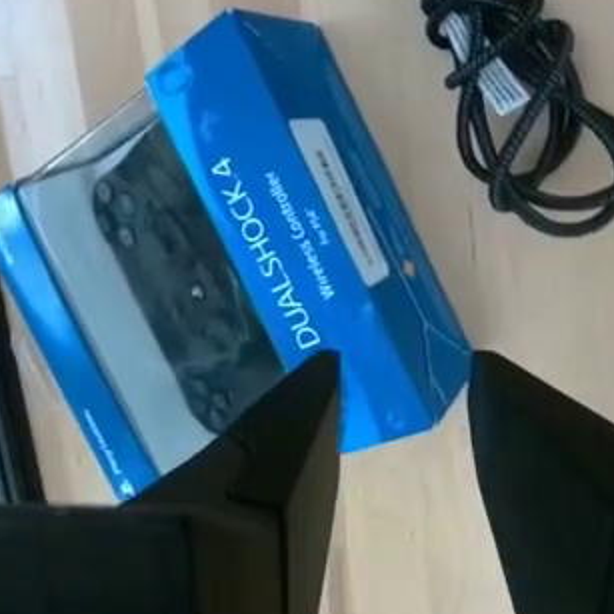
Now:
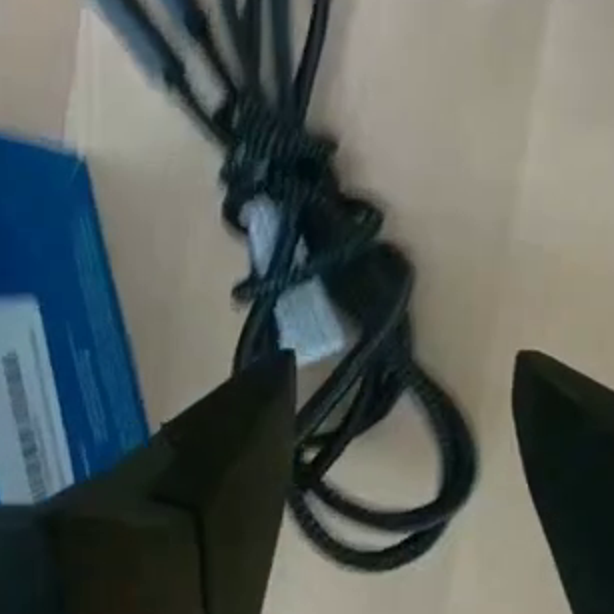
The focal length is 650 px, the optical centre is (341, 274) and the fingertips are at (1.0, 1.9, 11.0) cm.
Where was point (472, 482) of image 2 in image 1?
out of view
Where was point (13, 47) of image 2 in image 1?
out of view
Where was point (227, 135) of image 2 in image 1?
out of view
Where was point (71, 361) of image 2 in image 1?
[349, 157]
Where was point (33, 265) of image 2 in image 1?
[314, 96]
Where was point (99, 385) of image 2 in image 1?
[367, 172]
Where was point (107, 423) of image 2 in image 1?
[378, 195]
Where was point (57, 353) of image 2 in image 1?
[341, 152]
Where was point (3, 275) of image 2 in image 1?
[302, 102]
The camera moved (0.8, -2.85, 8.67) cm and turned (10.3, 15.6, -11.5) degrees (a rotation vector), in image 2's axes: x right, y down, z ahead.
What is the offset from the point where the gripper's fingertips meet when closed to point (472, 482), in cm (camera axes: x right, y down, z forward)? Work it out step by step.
Match in image 1: out of view, so can't triangulate
Estimated depth ≈ 15.6 cm
Right of the camera = (x - centre x) · depth / focal length = (472 - 341) · 15.6 / 650 = 3.1 cm
Down from the camera = (y - centre y) · depth / focal length = (482 - 274) · 15.6 / 650 = 5.0 cm
From the fingertips = (right, down, depth) - fingertips = (3.1, 5.0, 15.6) - (1.0, 1.9, 11.0) = (2.1, 3.1, 4.6) cm
If I closed now, would that point be between the fingertips? no
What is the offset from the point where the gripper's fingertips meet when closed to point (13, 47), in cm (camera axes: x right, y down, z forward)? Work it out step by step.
Match in image 1: out of view, so can't triangulate
Estimated depth ≈ 19.6 cm
Right of the camera = (x - centre x) · depth / focal length = (13 - 341) · 19.6 / 650 = -9.9 cm
Down from the camera = (y - centre y) · depth / focal length = (47 - 274) · 19.6 / 650 = -6.8 cm
From the fingertips = (right, down, depth) - fingertips = (-9.9, -6.8, 19.6) - (1.0, 1.9, 11.0) = (-10.9, -8.7, 8.6) cm
If I closed now, would that point be between the fingertips? no
